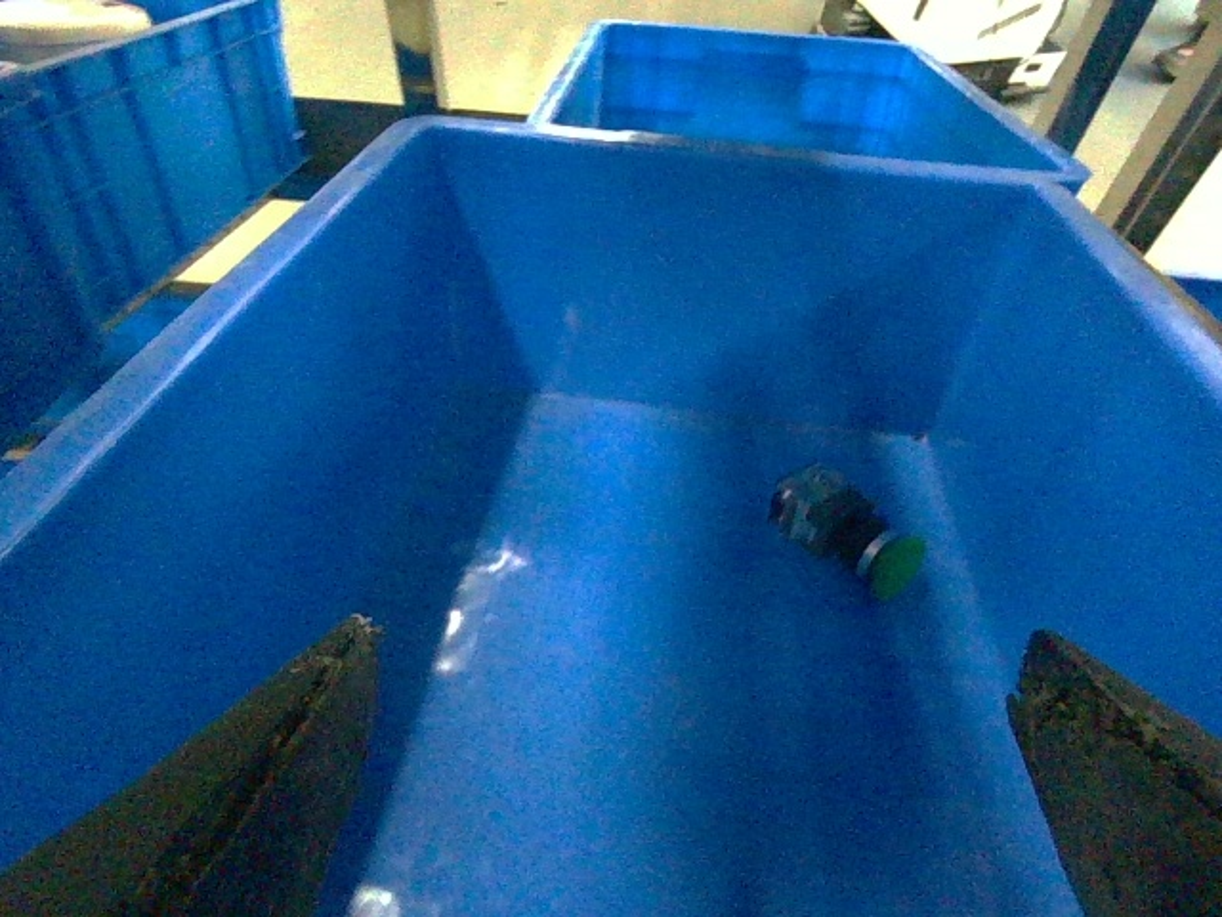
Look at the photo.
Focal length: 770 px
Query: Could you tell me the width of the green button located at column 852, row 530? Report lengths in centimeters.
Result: 3.8 centimeters
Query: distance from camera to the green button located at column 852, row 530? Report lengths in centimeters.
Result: 39.1 centimeters
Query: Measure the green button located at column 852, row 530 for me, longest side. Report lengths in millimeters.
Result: 83 millimeters
